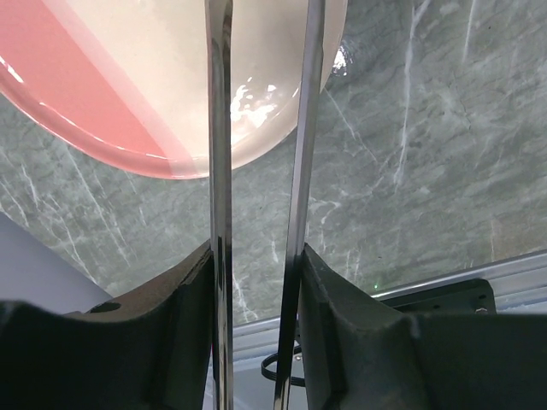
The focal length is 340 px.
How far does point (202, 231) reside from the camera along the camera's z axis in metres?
0.28

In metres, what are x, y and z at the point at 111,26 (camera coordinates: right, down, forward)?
(-0.087, -0.098, 0.178)

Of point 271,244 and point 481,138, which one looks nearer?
point 481,138

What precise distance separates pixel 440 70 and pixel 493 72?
0.03 meters

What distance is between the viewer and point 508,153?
22.1 centimetres

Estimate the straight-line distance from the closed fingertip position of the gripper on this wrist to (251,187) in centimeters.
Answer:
10.8

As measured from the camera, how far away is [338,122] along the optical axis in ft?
0.70

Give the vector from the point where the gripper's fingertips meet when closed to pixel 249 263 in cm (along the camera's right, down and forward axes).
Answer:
(-1.5, 3.4, 15.8)

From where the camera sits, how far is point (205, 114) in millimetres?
207

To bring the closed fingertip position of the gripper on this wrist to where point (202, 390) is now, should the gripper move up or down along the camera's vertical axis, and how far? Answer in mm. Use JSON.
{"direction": "down", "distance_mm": 41}

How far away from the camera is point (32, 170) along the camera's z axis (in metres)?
0.25

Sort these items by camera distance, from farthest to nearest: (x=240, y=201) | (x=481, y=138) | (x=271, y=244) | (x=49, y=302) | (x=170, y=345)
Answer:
1. (x=49, y=302)
2. (x=271, y=244)
3. (x=240, y=201)
4. (x=481, y=138)
5. (x=170, y=345)

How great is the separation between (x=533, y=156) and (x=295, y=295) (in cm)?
20.4

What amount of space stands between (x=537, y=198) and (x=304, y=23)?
8.32 inches

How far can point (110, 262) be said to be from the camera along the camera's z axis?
1.046ft

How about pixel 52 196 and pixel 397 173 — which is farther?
pixel 52 196

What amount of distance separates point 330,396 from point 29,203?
0.30 meters

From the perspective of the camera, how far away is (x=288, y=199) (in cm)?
25.7

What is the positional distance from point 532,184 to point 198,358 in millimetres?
256

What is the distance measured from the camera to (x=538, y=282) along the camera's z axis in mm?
299

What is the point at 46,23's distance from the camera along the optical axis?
0.586 feet

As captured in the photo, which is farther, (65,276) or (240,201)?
(65,276)

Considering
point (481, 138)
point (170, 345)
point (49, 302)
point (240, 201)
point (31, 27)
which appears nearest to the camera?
point (170, 345)

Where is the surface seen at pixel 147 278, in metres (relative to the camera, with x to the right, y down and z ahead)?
(-0.124, 0.071, 0.332)

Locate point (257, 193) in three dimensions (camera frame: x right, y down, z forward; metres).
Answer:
(-0.011, -0.010, 0.255)

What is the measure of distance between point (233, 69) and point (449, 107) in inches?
5.21

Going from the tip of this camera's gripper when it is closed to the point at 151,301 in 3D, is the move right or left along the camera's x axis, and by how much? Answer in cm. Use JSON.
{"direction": "left", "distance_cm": 2.3}
